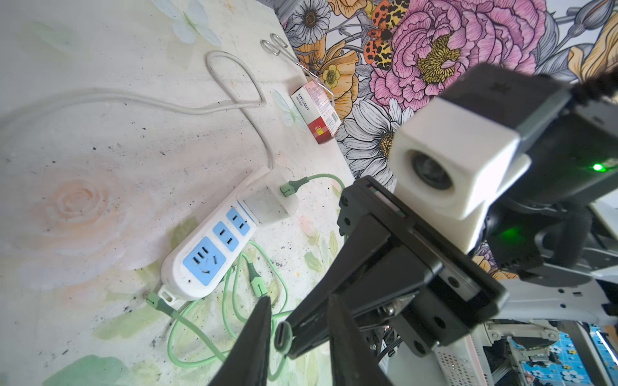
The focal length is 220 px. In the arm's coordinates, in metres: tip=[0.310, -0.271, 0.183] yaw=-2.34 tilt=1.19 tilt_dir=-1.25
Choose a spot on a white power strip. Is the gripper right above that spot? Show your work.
White power strip: at (196, 266)
Going straight down, the gripper lands at: (154, 312)
Offset right in the picture ~ 0.017 m
Offset up in the picture ~ 0.037 m
Picture right, in the arm's axes = (cos(yaw), sin(yaw)) = (cos(-2.34), sin(-2.34)) = (-0.696, -0.718)
Picture up, in the arm's axes = (-sin(yaw), cos(yaw)) = (0.718, -0.696)
Move = offset right * picture right + offset up * picture up = 0.017 * (-0.696, -0.718) + 0.037 * (0.718, -0.696) = (0.015, -0.038) m
Goal = tip + move = (0.310, -0.271) + (0.015, -0.038) = (0.325, -0.309) m
Length of the move = sqrt(0.015**2 + (-0.038)**2) = 0.041 m
Lined up (within 0.02 m)? 0.041 >= 0.02, so no
